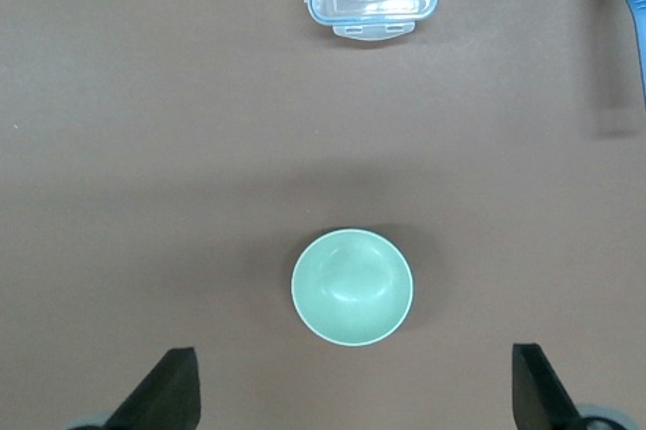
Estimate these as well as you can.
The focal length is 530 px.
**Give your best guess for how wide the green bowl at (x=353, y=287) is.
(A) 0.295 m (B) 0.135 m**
B

